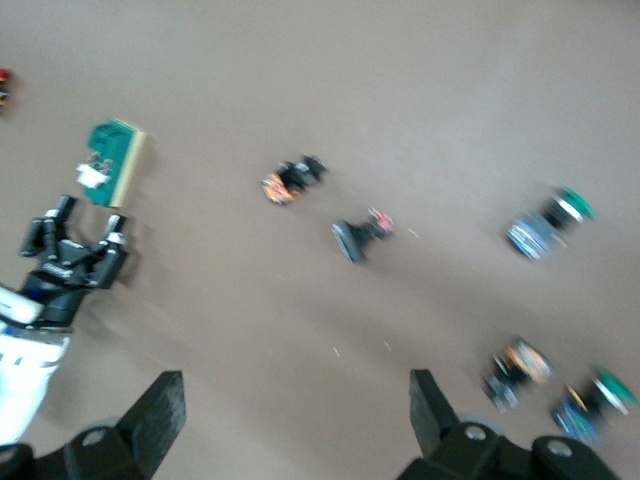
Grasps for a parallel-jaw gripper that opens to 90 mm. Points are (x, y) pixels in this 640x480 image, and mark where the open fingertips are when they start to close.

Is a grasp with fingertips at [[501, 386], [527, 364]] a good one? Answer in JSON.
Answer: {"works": false, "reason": "too_narrow"}

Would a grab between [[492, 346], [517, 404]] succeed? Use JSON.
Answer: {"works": true}

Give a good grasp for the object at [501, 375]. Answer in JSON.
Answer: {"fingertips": [[484, 398], [545, 351]]}

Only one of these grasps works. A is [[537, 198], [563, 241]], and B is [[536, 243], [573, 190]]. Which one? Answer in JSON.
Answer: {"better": "A", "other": "finger_hits_object"}

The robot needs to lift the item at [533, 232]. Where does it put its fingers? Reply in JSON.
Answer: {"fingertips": [[526, 203], [562, 242]]}

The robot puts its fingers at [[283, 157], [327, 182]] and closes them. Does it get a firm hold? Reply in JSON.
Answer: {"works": true}

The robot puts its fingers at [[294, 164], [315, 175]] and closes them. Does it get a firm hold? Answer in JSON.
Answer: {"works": false, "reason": "too_narrow"}

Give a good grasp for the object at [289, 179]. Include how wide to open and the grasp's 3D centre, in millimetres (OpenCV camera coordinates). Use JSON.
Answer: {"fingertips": [[284, 160], [308, 197]], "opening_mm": 58, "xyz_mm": [-33, -80, 494]}

